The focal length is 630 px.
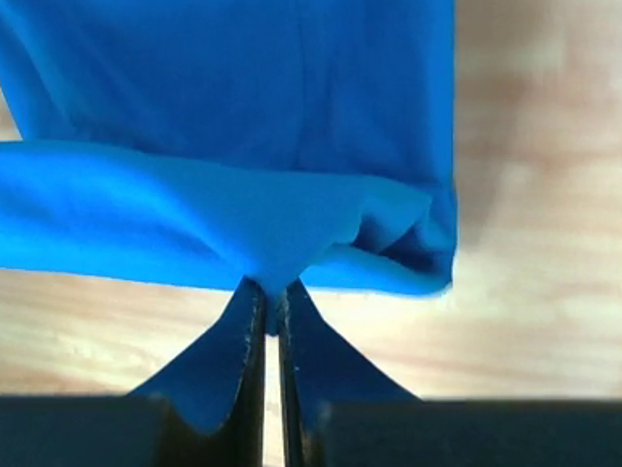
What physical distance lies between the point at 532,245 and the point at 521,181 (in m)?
0.033

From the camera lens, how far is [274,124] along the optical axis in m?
0.292

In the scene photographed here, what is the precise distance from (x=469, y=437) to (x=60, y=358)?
0.490 m

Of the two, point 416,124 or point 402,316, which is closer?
point 416,124

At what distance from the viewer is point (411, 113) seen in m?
0.266

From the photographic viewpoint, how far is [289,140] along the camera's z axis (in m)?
0.293

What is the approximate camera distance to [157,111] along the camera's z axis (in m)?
0.309

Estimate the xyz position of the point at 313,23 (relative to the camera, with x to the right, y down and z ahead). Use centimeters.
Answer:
(0.1, -8.9, 26.0)

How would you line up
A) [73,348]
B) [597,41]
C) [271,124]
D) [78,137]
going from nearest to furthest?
[597,41], [271,124], [78,137], [73,348]

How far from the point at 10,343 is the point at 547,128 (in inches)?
16.77

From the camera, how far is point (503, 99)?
0.850ft

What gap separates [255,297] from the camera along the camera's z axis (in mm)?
125

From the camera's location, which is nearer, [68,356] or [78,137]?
[78,137]

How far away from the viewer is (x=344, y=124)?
279 mm

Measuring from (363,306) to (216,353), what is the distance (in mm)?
253

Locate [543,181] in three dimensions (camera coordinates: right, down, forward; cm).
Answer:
(10.0, -2.3, 27.3)

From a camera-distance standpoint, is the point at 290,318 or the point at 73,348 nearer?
the point at 290,318

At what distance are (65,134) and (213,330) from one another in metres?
0.262

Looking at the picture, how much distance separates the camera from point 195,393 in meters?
0.079

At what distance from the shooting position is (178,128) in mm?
309

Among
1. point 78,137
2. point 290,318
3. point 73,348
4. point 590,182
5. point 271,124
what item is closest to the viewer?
point 290,318

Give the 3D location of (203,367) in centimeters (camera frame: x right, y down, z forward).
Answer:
(-1.5, 1.9, 9.0)

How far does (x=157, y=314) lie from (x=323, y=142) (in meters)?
0.185
